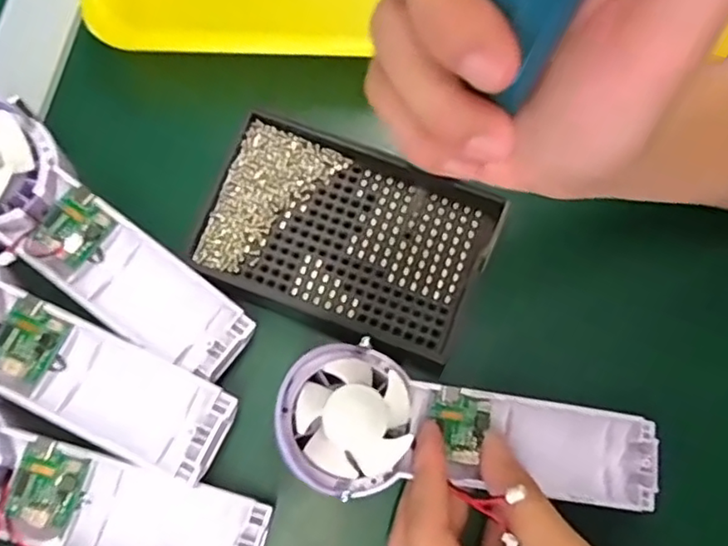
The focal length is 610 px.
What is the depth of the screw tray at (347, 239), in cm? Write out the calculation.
Edges: (217, 188), (474, 282)
True size ≈ 13.4 cm
Size in pixels = √((474 − 217)² + (282 − 188)²) = 274 px
Depth = focal length × true size ÷ size in pixels = 610 × 13.4 ÷ 274 = 29.8 cm
